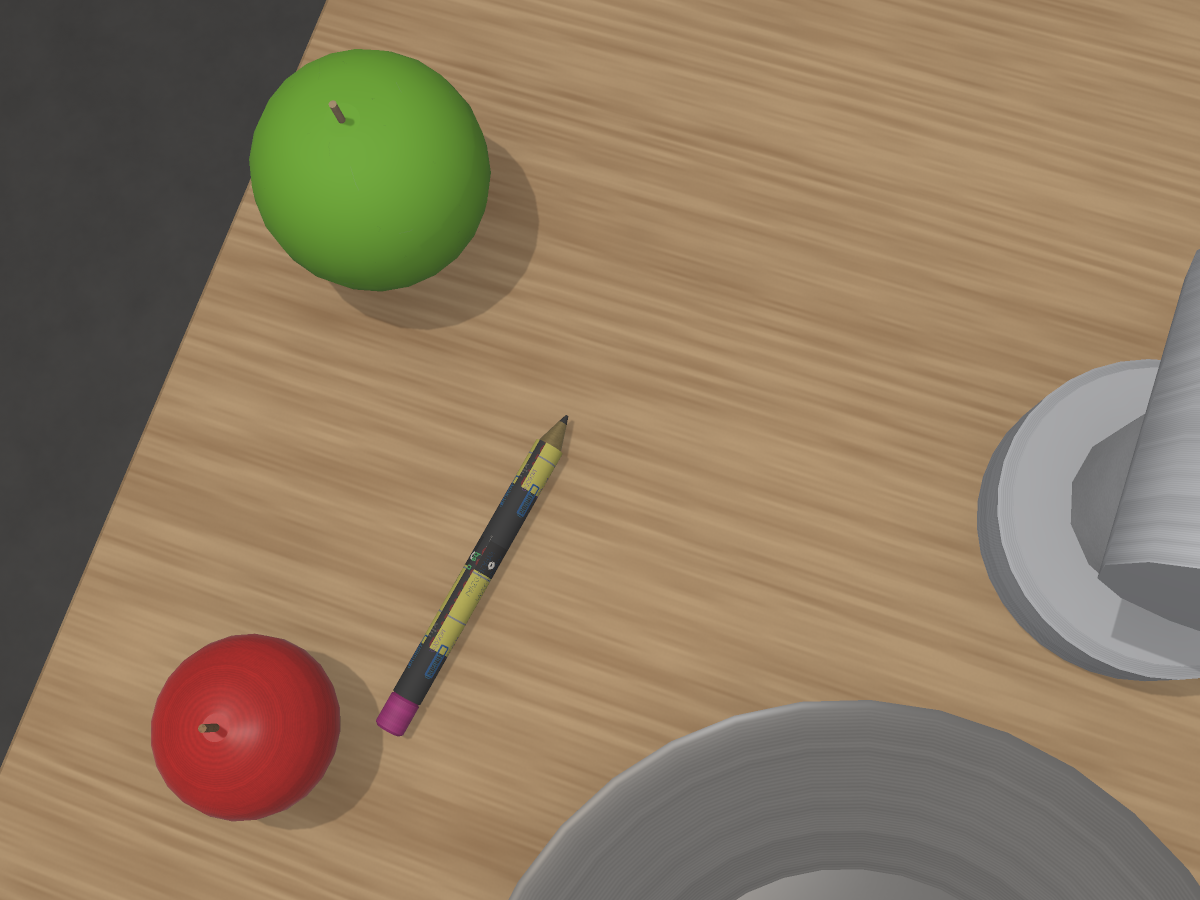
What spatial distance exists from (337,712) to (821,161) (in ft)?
0.871

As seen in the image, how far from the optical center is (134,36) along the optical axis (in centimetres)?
151.4

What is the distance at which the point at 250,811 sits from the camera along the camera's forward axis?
1.199 feet

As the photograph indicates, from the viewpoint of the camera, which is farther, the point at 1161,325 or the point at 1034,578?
the point at 1161,325

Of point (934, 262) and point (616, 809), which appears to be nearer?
point (616, 809)

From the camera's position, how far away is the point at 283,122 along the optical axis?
1.245 feet

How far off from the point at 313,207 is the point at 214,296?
0.295 ft

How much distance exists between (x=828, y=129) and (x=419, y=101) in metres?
0.159

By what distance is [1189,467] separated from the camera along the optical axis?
0.876 ft

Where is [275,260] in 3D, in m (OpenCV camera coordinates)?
(-0.124, -0.073, 0.448)

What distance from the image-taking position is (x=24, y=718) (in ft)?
1.368

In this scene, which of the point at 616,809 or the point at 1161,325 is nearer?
the point at 616,809

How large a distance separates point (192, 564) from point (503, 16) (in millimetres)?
243

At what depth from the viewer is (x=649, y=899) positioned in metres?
0.381

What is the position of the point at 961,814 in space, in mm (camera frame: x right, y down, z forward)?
(117, 118, 379)

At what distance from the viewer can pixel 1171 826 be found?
384 mm

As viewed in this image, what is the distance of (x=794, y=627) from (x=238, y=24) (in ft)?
4.492

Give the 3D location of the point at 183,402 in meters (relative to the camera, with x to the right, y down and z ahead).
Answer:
(-0.156, -0.018, 0.438)

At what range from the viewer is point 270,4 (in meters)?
1.511

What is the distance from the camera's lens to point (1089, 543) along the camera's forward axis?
1.190ft
